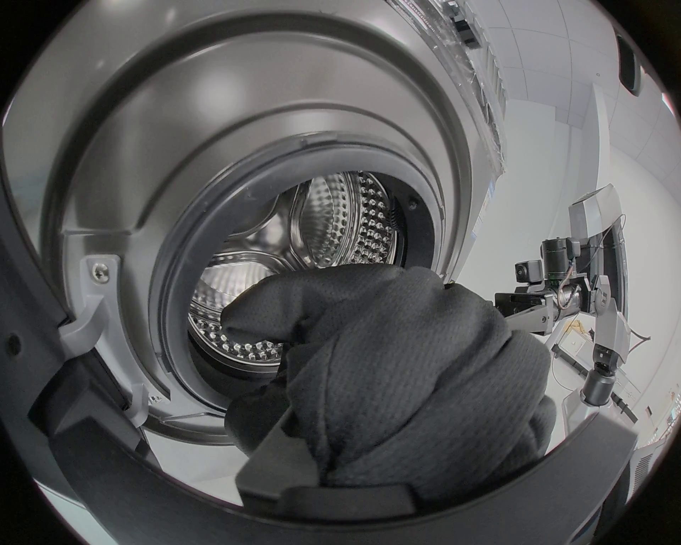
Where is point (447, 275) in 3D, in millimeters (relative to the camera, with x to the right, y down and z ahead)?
(188, 6, 296)

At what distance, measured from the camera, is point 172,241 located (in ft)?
0.211

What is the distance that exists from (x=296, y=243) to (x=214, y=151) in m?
0.359

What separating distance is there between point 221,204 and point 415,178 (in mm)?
136

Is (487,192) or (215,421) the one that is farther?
(487,192)

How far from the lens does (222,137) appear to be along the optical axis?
6.0cm

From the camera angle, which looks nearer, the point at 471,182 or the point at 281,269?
the point at 471,182

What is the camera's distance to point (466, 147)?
0.152m

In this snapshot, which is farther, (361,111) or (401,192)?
(401,192)

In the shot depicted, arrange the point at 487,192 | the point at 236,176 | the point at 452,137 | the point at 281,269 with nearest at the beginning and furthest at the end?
the point at 236,176 → the point at 452,137 → the point at 487,192 → the point at 281,269

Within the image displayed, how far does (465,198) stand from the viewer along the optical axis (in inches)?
8.14

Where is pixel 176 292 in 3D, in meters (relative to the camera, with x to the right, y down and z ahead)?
(-0.082, 0.010, 0.073)

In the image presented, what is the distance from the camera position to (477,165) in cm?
18.3

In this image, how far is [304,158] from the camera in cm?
8.0

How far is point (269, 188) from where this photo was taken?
0.079 m

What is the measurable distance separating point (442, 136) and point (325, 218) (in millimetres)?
357

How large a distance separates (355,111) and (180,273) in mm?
128

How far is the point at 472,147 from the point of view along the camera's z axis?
157 mm

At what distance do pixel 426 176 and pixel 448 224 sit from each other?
0.108 metres

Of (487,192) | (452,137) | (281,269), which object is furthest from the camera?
(281,269)

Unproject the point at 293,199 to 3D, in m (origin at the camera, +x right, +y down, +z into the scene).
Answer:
(-0.096, -0.148, 0.357)

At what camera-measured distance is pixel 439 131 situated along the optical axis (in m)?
0.128

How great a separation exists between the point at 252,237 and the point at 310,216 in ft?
0.475
